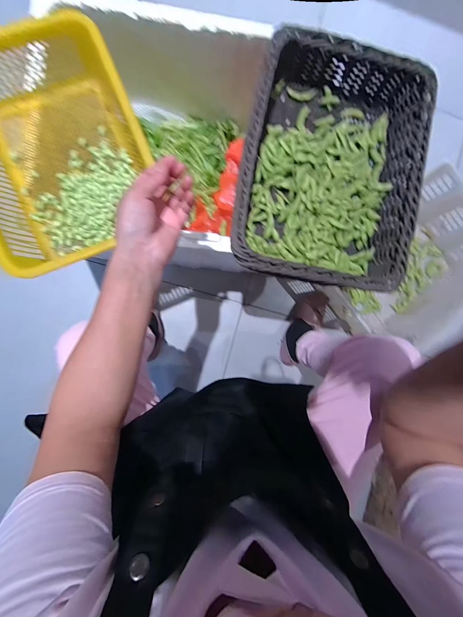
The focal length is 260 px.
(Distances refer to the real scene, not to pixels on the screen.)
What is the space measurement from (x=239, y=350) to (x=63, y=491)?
2.022 feet

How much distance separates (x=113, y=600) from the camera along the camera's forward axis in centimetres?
17.3

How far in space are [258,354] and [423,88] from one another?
2.250 feet

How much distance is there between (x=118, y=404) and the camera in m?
0.30

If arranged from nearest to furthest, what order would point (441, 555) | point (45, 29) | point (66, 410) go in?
point (441, 555) < point (66, 410) < point (45, 29)

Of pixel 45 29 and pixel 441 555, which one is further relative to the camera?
pixel 45 29

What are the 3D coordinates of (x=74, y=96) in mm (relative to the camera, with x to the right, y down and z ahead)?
(-285, -386, 469)

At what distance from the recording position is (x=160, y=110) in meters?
0.70

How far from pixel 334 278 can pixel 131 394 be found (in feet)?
1.14

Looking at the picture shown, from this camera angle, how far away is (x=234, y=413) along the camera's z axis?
45.5 centimetres

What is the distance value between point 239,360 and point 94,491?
0.60 metres

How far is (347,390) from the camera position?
1.344 ft

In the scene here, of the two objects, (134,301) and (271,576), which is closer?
(271,576)

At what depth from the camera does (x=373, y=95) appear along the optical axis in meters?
0.49

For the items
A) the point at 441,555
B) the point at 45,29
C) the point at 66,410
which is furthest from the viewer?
the point at 45,29

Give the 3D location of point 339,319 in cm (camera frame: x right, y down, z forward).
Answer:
(35.2, 3.6, 84.2)

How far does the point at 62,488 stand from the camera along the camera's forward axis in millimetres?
224

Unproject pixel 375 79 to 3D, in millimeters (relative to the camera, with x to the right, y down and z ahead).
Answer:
(255, -404, 456)

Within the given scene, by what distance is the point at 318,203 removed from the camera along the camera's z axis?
469 mm

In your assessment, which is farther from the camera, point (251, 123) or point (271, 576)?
point (251, 123)

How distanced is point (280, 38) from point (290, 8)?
74.3 centimetres

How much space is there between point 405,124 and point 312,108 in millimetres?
171

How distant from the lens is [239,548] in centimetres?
20.2
